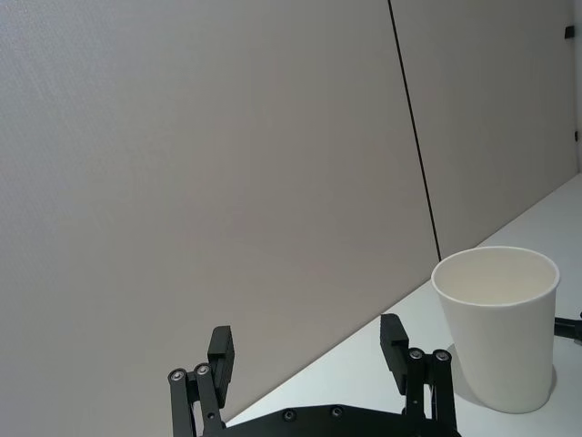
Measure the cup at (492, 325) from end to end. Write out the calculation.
Real size ≈ 13.3 cm
Opposite edges: (487, 407), (497, 246)
Size in pixels = √((497 − 487)² + (407 − 246)²) = 161 px
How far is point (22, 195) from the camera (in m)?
0.26
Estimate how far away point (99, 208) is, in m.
0.28
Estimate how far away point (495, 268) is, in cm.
30.7
